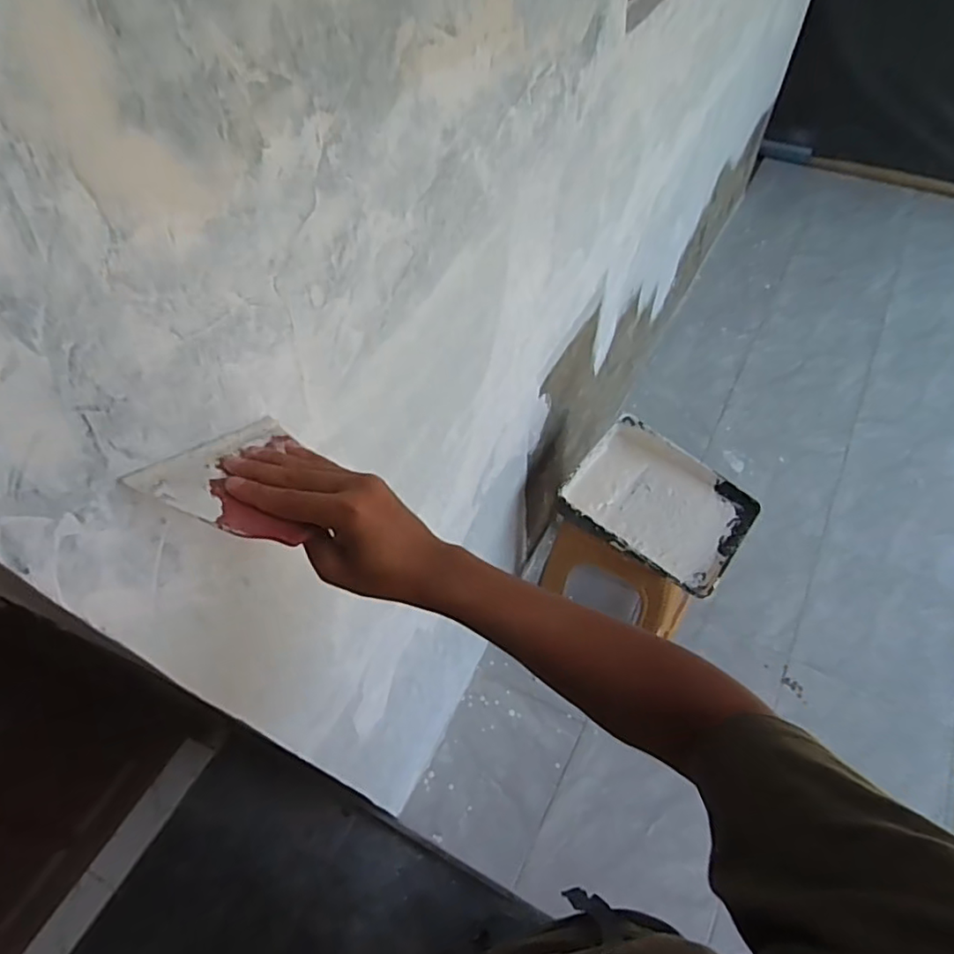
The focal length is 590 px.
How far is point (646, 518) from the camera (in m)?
1.186
